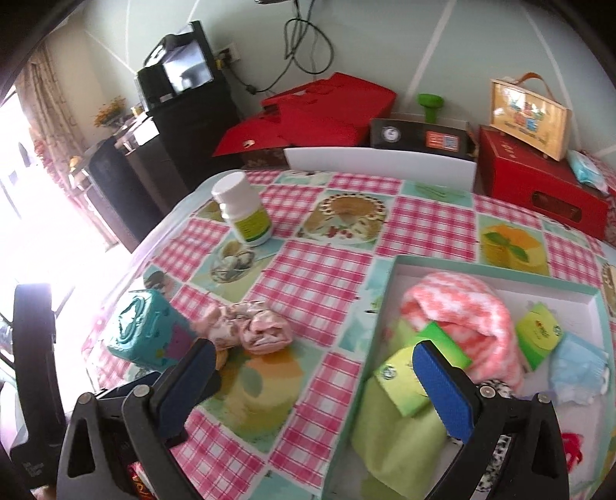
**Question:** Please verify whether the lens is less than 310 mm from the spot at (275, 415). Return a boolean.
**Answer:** True

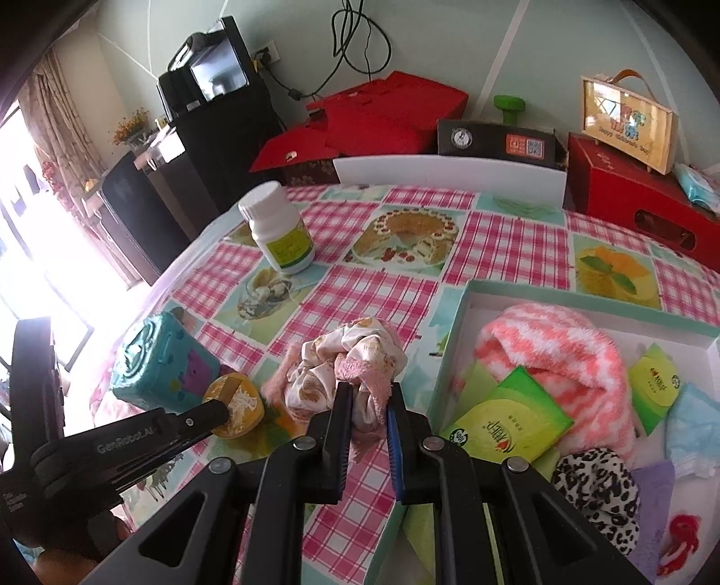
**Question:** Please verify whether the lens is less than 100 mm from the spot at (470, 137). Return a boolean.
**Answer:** False

